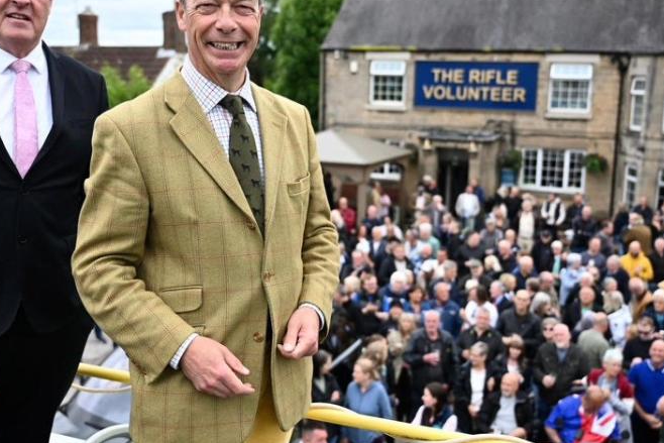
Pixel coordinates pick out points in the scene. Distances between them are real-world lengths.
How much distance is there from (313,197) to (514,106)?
2104 cm

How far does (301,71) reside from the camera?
117ft

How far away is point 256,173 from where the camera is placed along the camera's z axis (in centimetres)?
201

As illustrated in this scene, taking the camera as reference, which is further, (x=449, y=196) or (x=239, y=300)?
(x=449, y=196)

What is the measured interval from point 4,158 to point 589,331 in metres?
7.22

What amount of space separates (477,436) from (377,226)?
38.7ft

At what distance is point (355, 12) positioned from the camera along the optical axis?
24.3m

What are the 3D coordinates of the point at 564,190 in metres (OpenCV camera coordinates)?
(6.75, -0.91, 22.17)

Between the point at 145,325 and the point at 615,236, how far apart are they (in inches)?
588

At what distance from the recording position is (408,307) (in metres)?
10.3

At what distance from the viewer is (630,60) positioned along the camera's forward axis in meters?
20.9

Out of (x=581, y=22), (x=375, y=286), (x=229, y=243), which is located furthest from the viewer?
(x=581, y=22)

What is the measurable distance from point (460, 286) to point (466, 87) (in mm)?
12419

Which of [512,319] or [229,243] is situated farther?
[512,319]

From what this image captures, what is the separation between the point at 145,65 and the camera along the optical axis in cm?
4134

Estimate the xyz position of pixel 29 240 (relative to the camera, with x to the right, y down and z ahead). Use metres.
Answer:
(-0.92, 0.06, 2.31)

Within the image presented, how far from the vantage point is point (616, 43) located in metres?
21.1

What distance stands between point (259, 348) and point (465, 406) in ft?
19.8

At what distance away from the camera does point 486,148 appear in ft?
73.0

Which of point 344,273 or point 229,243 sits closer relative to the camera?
point 229,243

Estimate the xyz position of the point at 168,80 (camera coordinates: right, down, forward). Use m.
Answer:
(-0.41, -0.35, 1.88)

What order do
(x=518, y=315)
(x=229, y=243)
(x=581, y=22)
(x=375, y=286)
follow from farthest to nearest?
(x=581, y=22)
(x=375, y=286)
(x=518, y=315)
(x=229, y=243)

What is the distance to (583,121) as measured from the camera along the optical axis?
852 inches
